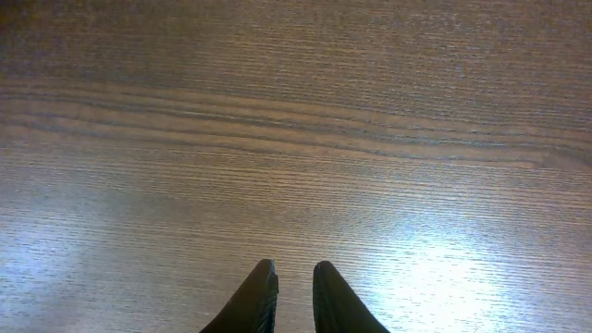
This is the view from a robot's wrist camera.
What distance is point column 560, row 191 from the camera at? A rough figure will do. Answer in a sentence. In this image, the depth of point column 560, row 191 is roughly 0.21 m.
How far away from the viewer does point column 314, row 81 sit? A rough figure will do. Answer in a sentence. The picture puts point column 314, row 81 at a depth of 0.21 m.
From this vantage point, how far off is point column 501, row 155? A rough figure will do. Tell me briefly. Point column 501, row 155 is at a depth of 0.21 m.
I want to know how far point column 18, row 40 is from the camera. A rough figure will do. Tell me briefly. The depth of point column 18, row 40 is 0.21 m.
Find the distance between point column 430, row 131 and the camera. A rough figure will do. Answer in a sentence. From the lens, point column 430, row 131 is about 0.21 m away.
